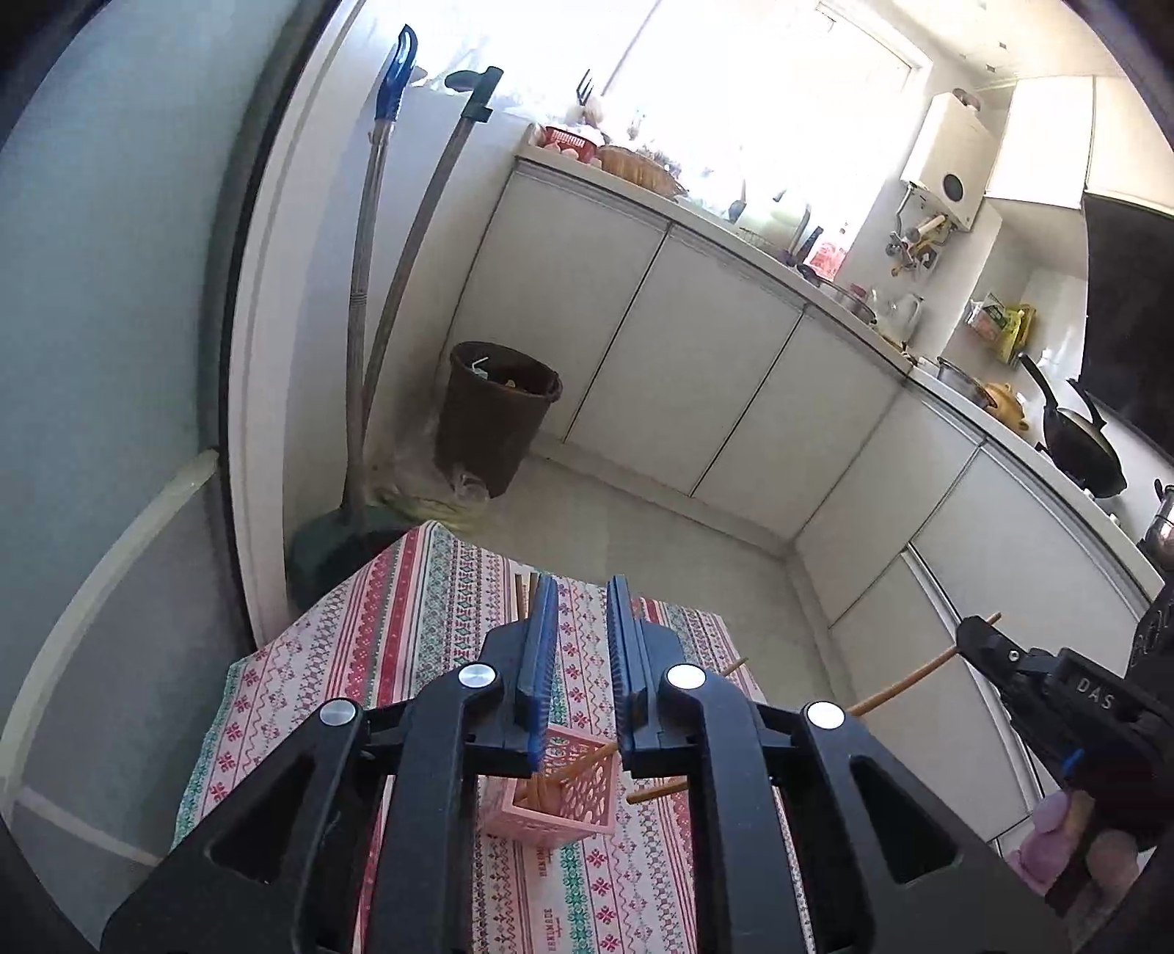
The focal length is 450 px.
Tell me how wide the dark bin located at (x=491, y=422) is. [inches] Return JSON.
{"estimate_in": 8.3}

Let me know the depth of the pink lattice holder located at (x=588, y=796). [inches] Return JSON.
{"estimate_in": 10.5}

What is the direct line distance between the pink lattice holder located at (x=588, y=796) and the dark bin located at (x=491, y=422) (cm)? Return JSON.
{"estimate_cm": 75.0}

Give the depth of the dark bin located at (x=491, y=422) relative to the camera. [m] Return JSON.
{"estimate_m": 0.904}

